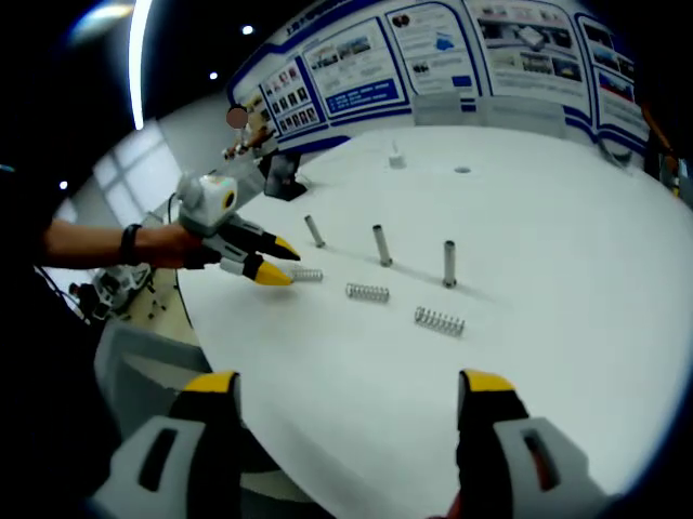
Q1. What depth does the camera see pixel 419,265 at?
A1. roughly 278 millimeters

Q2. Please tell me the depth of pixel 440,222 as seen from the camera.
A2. roughly 329 millimeters

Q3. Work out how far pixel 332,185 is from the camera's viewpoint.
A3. roughly 586 millimeters

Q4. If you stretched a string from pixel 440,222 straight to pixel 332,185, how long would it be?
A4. roughly 352 millimeters

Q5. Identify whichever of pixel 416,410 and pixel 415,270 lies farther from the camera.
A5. pixel 415,270

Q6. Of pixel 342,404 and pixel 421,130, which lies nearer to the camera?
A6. pixel 342,404

